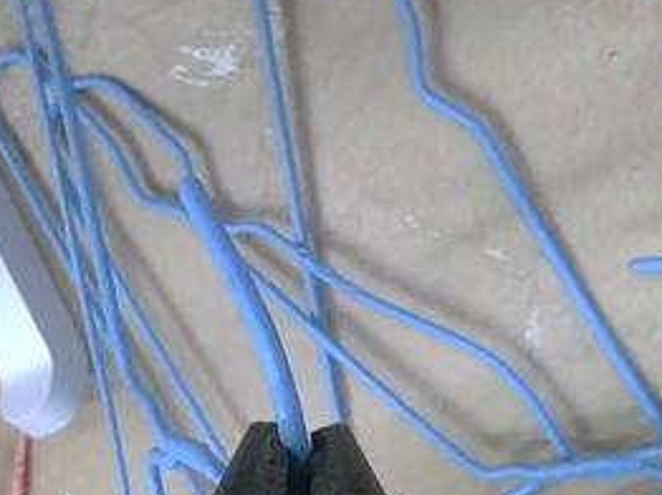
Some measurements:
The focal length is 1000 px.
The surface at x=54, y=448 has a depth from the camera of 39cm.
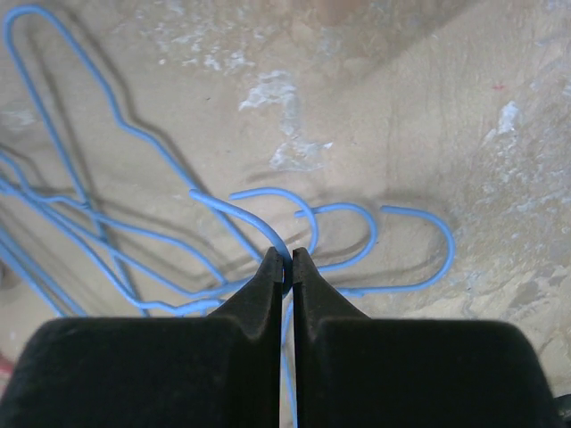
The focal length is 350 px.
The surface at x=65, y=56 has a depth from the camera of 20cm.
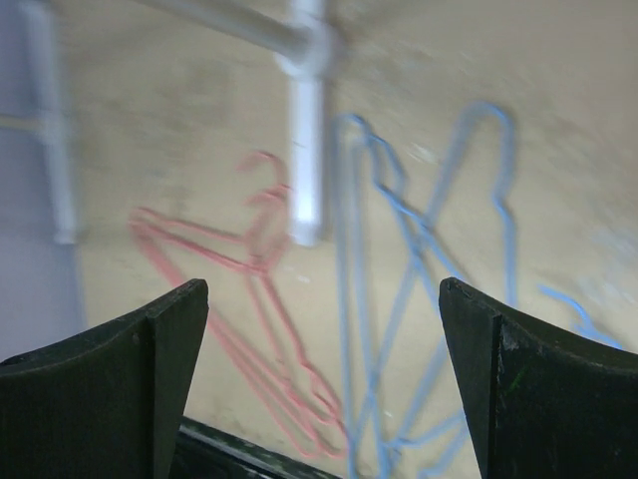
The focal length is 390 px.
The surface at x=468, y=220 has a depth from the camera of 33cm.
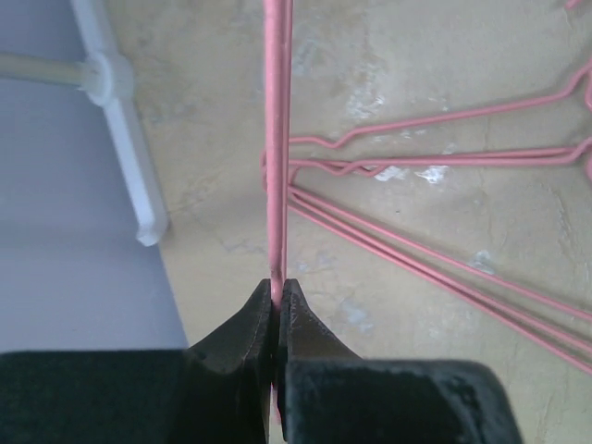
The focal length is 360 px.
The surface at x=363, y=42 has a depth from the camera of 26cm.
